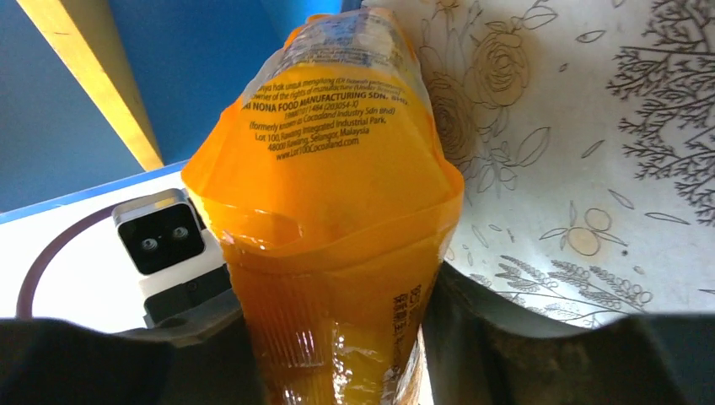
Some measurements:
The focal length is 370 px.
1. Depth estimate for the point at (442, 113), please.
16.8 cm
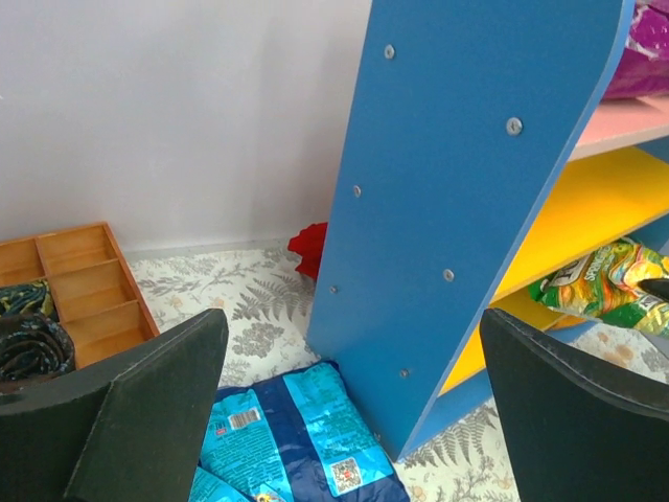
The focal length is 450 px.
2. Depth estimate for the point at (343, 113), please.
68.2 cm
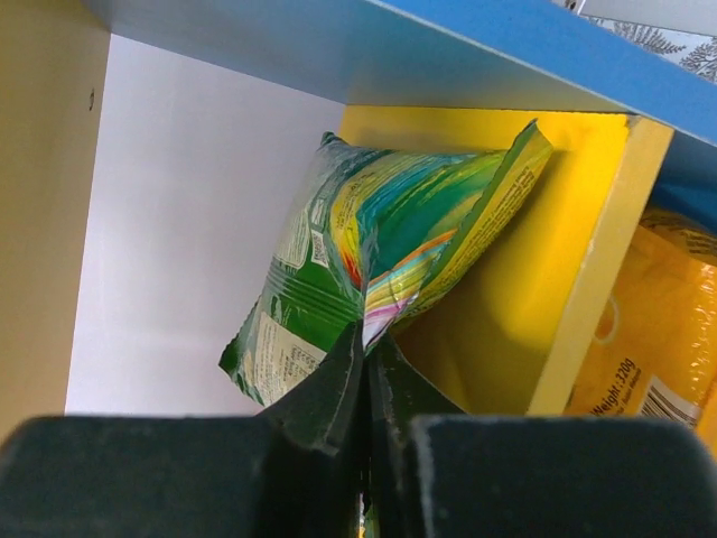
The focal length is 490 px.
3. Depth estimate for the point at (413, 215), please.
12.5 cm
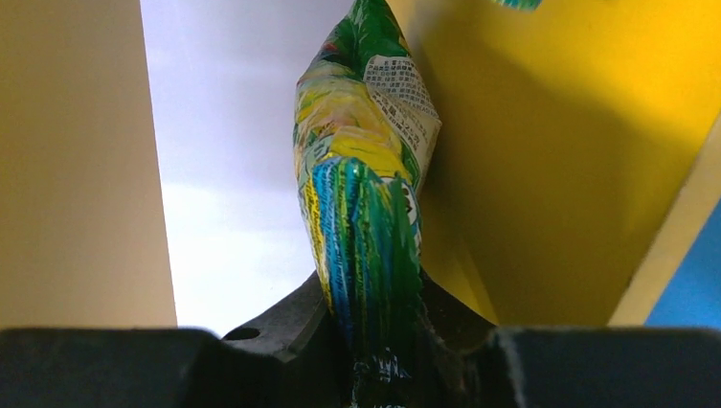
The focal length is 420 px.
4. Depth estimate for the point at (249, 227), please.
54.6 cm
